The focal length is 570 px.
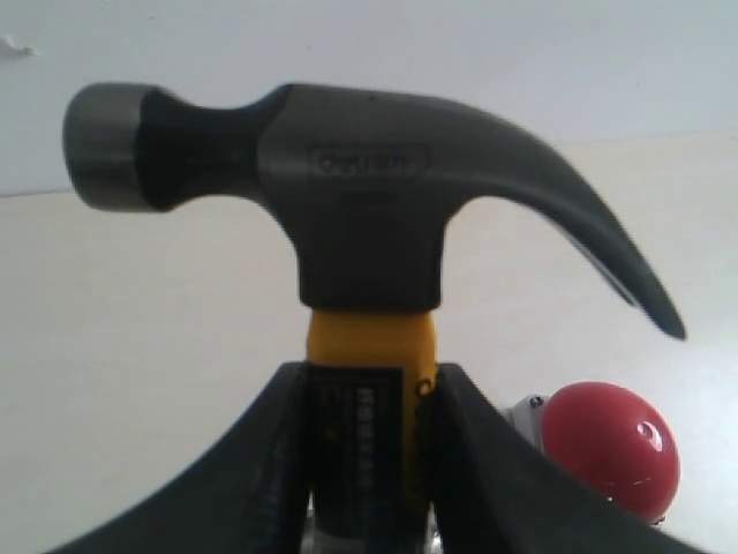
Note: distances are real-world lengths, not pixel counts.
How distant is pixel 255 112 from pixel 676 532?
17.08 inches

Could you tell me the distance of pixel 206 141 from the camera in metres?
0.09

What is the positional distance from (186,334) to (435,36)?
0.909 feet

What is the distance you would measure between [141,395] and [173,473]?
52 millimetres

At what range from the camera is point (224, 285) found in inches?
16.11

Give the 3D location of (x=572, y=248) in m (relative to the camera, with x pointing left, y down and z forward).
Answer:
(-0.195, -0.003, 0.542)

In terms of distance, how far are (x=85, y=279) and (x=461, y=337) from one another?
0.27 meters

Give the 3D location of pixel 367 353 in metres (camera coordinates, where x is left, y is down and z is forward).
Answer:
(0.000, 0.017, 0.093)

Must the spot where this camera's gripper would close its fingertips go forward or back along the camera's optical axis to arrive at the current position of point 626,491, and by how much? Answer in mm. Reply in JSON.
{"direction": "forward", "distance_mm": 187}

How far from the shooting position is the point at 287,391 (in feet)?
0.33

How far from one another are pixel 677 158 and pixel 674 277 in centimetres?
19.0

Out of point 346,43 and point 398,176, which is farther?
point 346,43

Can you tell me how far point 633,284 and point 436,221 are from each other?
0.135 ft

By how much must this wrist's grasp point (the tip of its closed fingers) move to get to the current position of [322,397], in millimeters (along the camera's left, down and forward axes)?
(9, -7, -24)

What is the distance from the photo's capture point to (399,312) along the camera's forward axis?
0.09 meters

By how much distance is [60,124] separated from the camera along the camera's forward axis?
0.37 meters

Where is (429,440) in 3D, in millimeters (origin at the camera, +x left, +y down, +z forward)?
(-11, 34, 103)

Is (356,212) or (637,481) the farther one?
(637,481)

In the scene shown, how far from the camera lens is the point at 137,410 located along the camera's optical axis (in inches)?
13.48

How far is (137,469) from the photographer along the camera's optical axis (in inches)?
12.75

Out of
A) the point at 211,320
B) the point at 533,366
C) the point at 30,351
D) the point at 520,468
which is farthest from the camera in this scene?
the point at 533,366

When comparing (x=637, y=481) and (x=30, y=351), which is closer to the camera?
(x=637, y=481)

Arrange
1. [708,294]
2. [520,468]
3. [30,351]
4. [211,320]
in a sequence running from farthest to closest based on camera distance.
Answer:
[708,294]
[211,320]
[30,351]
[520,468]

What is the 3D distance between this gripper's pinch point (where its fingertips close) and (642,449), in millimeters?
254

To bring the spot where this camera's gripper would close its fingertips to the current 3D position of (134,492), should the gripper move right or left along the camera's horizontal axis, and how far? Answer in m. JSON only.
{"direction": "left", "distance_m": 0.130}

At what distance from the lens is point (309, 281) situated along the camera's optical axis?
0.09 meters

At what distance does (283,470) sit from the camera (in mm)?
82
